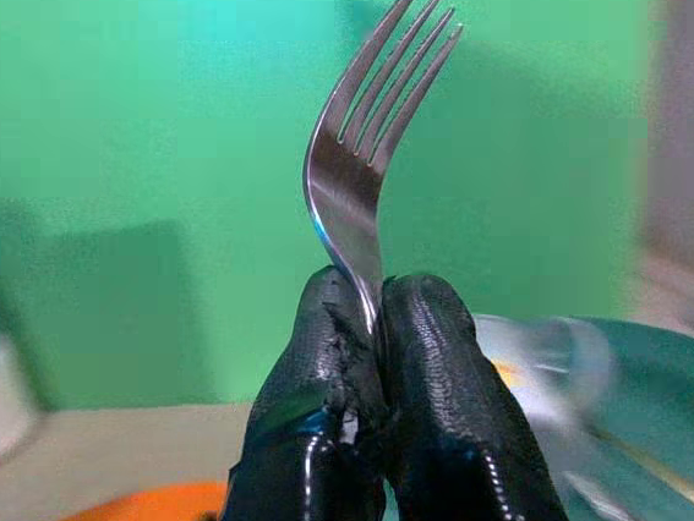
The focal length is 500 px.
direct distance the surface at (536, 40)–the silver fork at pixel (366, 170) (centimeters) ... 31.4
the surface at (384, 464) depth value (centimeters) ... 6.6
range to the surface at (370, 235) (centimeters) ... 10.2
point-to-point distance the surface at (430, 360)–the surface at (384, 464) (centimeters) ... 1.5
